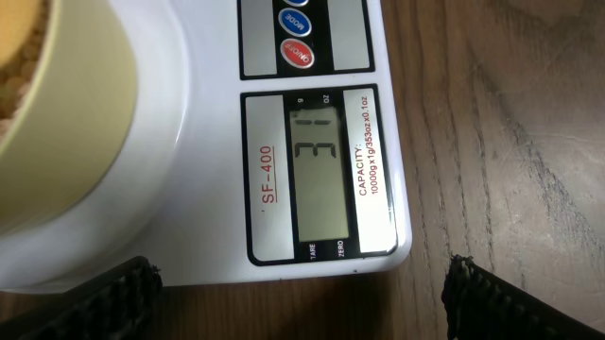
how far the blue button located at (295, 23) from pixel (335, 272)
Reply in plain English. Just about 103 millimetres.
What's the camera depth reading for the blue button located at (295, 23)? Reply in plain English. The depth is 131 millimetres.
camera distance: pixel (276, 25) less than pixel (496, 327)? no
